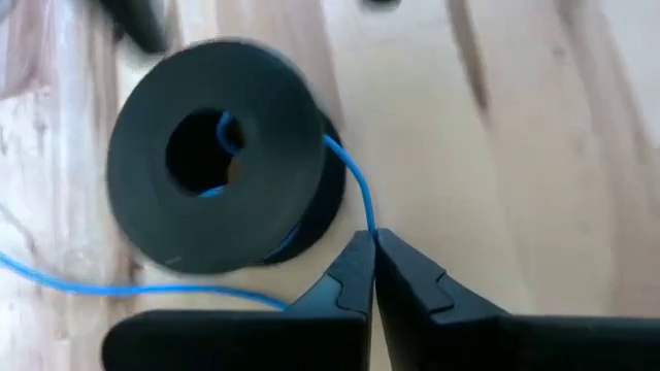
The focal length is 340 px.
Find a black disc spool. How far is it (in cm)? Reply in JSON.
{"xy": [213, 235], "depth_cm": 9.1}
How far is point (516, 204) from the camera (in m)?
0.10
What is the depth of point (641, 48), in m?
0.10
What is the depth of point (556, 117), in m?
0.10
